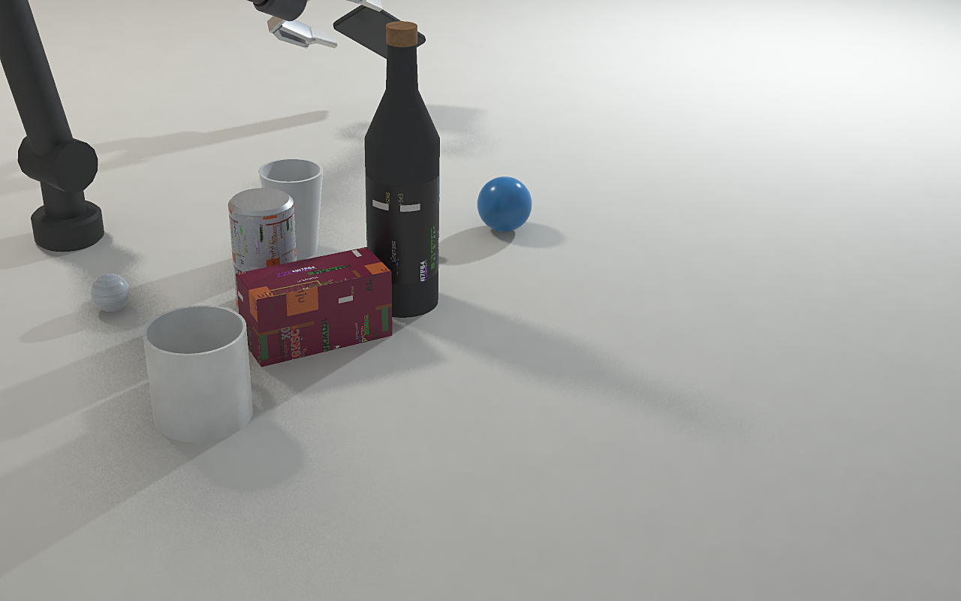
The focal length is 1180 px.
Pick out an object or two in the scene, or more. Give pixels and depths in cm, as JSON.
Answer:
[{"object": "ball", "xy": [109, 292], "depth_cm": 121.9}, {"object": "box", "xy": [315, 305], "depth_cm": 115.3}]

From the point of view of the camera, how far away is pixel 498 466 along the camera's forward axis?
102.4 centimetres

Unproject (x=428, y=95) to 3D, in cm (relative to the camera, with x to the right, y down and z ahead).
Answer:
(-8.3, -32.5, 187.9)

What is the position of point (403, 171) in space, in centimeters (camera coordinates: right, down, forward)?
(-7.6, -12.7, 116.9)

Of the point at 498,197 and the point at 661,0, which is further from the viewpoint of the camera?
the point at 661,0

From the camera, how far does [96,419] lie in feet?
3.509

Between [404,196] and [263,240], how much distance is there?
15.0 centimetres

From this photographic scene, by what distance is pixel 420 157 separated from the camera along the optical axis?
1168 millimetres

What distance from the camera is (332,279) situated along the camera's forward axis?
1158 mm

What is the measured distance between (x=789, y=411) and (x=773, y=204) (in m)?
0.490

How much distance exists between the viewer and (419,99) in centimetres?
116.5

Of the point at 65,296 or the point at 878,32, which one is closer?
the point at 65,296

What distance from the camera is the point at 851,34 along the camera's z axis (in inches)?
88.79

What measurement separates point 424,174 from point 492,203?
23.4cm

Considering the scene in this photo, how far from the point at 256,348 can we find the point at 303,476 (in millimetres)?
195

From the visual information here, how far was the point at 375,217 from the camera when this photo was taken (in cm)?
120.4

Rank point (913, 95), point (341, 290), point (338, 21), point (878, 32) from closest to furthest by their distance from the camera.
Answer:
point (341, 290) < point (338, 21) < point (913, 95) < point (878, 32)

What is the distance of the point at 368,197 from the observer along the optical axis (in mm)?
1206
